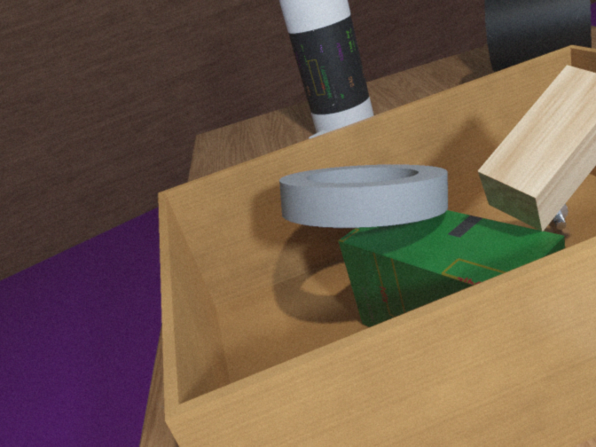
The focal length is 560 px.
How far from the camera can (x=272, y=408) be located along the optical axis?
23.2cm

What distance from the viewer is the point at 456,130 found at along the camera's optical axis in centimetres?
48.6

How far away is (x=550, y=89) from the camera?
331 mm

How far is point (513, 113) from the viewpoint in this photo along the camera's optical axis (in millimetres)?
493

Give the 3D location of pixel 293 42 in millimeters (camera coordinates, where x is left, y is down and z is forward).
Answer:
(6, -245, 753)

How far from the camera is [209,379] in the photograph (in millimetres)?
325

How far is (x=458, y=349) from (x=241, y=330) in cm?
24.7

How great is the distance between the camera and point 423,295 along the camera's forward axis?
34.4 centimetres

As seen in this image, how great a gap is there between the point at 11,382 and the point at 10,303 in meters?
0.672

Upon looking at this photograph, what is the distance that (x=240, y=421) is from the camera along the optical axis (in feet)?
0.757

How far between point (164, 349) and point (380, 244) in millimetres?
162

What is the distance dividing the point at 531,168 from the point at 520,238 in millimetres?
44

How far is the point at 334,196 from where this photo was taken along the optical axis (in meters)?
0.329

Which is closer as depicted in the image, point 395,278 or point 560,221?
point 395,278

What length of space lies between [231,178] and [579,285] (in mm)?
284

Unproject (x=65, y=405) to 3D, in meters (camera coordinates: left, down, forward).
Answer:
(0.755, 0.592, 1.831)

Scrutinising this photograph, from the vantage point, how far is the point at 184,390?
0.247 meters

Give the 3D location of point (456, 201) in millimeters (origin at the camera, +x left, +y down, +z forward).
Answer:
(-148, -20, 516)

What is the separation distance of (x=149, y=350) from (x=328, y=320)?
1.661 meters
